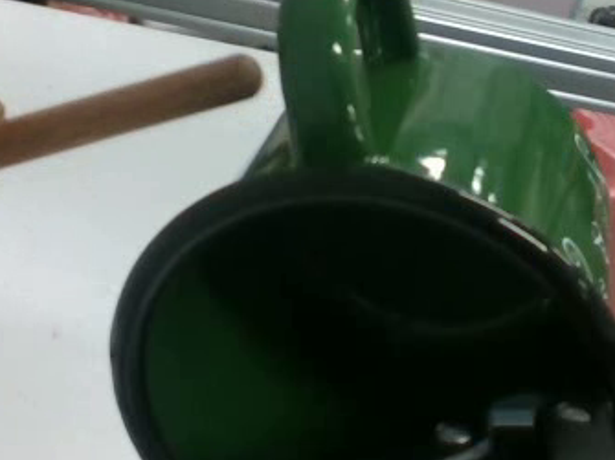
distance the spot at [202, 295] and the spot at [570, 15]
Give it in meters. About 1.08 m, straight-line.
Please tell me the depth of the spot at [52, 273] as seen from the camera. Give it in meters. The camera is 0.58 m from the spot at [52, 273].
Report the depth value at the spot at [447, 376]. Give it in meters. It's roughly 0.21 m from the lens.
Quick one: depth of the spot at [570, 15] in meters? Around 1.19 m.
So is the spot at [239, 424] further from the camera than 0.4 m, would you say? no
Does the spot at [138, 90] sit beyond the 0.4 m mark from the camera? no
